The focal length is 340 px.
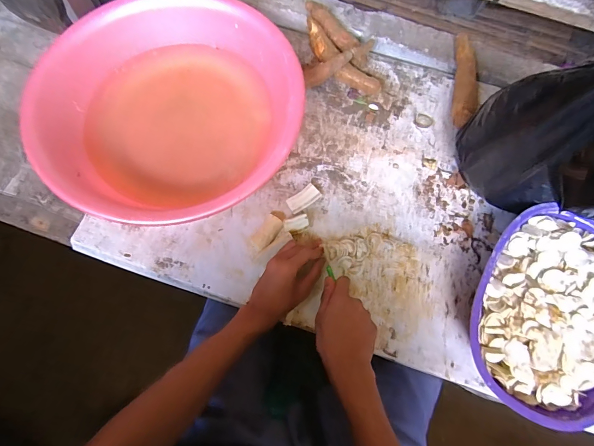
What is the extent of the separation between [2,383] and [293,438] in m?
0.943

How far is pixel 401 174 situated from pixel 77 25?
1.993 feet

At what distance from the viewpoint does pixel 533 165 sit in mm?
411

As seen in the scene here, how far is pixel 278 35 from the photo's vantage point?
547 mm

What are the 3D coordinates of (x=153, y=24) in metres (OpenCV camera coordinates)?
(-0.256, -0.355, 0.602)

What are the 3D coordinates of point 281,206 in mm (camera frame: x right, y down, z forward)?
(-26, -28, 580)

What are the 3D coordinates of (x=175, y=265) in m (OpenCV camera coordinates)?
(-0.199, 0.070, 0.550)

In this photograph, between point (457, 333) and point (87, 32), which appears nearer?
point (457, 333)

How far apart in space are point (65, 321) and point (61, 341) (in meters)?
0.061

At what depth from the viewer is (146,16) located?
593 mm

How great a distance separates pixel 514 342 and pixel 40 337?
120.0cm

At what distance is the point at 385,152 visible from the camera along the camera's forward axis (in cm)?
61.7

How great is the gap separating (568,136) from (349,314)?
31.4 centimetres

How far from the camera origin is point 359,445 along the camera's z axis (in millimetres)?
361

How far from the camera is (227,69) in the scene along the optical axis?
24.75 inches

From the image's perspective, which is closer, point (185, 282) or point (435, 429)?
point (185, 282)

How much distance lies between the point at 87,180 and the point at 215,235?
0.213 meters

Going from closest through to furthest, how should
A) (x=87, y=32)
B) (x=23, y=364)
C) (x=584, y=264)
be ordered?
(x=584, y=264) < (x=87, y=32) < (x=23, y=364)

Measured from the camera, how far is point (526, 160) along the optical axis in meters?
0.418

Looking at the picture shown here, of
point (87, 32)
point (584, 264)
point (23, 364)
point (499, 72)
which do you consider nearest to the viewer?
point (584, 264)

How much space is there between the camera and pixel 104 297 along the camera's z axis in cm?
106.9

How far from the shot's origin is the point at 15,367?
0.943m

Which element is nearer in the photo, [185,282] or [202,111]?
[185,282]
